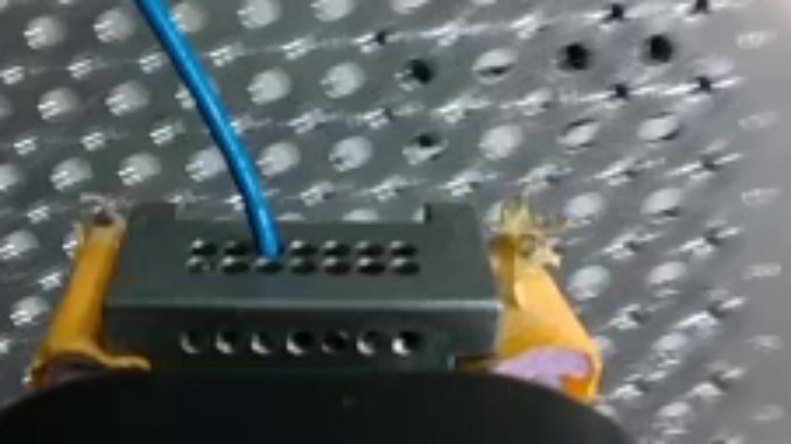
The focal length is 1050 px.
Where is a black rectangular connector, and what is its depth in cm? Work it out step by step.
Location: (376, 298)
Edges: (113, 284), (495, 289)
Size in the image = sqrt((495 - 113)^2 + (289 - 284)^2) = 382 px
True size: about 4.1 cm
Depth = focal length * true size / size in the image = 1050 * 4.1 / 382 = 11.3 cm
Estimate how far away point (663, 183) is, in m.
0.294
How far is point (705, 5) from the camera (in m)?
0.280
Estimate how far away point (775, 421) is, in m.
0.305
